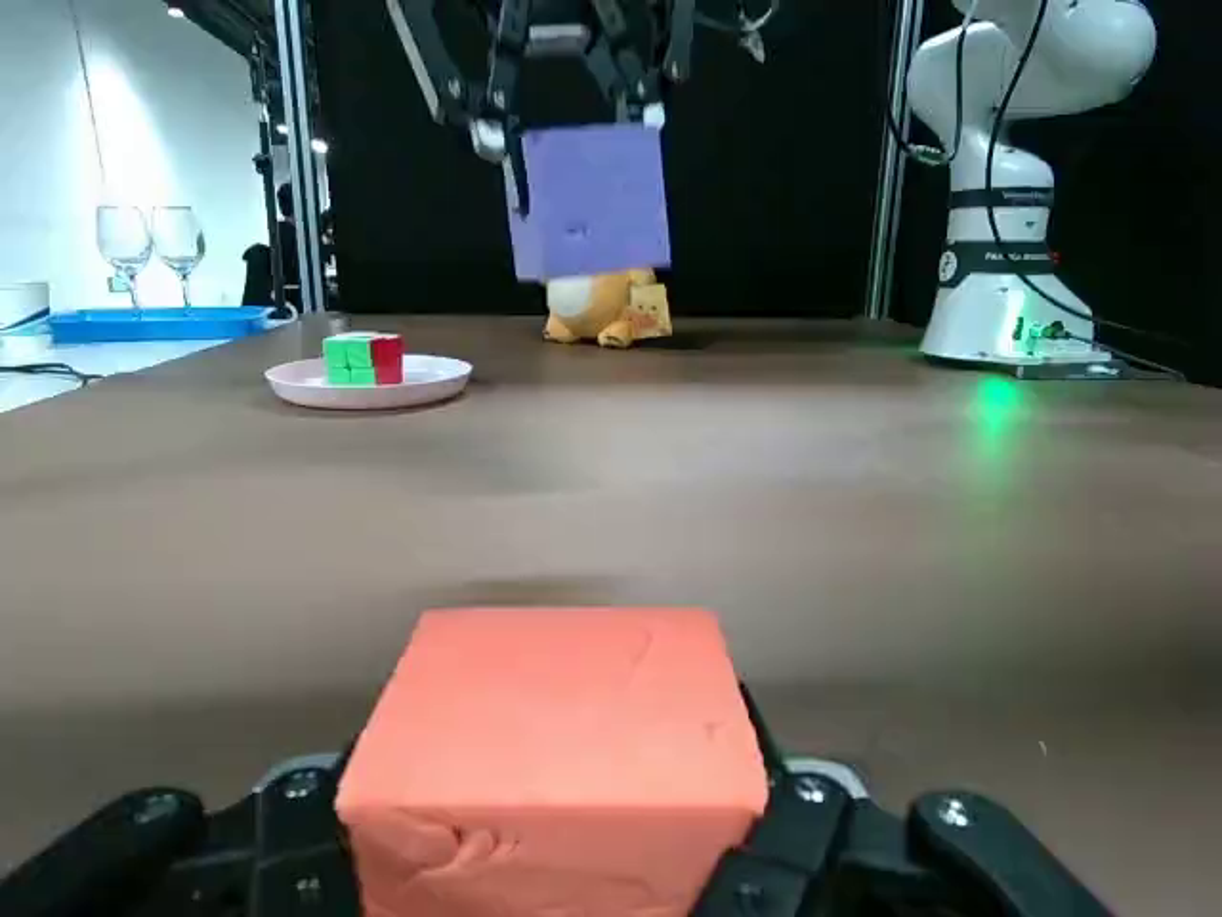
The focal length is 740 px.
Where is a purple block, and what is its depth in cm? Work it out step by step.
Location: (594, 197)
Edges: (579, 126), (593, 274)
Size in the image = sqrt((593 - 579)^2 + (274 - 126)^2) = 149 px
Physical size ≈ 7.7 cm
Distance from the camera = focal length * physical size / size in the image = 740 * 7.7 / 149 = 38.2 cm
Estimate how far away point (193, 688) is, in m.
0.230
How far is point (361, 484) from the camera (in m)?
0.433
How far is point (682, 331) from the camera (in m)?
1.267
